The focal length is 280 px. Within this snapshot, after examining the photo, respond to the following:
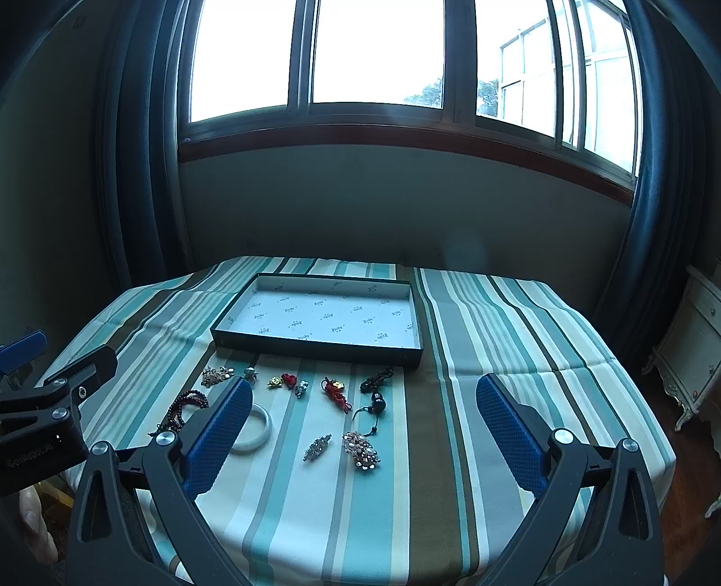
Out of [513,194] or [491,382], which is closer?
[491,382]

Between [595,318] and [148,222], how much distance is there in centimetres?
202.0

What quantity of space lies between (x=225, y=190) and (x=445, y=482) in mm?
1078

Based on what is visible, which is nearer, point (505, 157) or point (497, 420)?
point (497, 420)

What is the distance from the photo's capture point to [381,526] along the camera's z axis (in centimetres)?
19.8

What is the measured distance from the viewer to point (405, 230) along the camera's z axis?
942mm

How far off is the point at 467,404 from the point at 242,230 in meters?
0.97

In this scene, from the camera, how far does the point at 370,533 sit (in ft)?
0.63

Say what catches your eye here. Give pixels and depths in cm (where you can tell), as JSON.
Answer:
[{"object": "red knotted cord", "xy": [336, 393]}, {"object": "pearl cluster brooch", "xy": [361, 453], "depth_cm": 26.2}, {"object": "slim rhinestone brooch", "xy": [317, 447], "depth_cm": 27.0}, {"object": "black bead pendant", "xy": [377, 401], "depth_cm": 32.4}, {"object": "wide window", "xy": [379, 59]}]

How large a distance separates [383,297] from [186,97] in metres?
1.18

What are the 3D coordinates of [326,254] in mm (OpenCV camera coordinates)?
(-137, -175, 1000)

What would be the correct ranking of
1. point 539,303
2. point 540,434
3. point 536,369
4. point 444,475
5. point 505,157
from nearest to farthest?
point 540,434, point 444,475, point 536,369, point 539,303, point 505,157

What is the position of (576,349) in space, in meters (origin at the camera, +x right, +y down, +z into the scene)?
(0.426, 0.096, 0.424)

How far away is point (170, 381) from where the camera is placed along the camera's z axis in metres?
0.33

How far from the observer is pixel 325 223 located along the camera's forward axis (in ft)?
3.09

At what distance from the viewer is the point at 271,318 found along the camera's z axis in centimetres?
48.8

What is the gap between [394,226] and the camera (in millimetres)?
936

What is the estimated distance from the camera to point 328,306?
532 millimetres
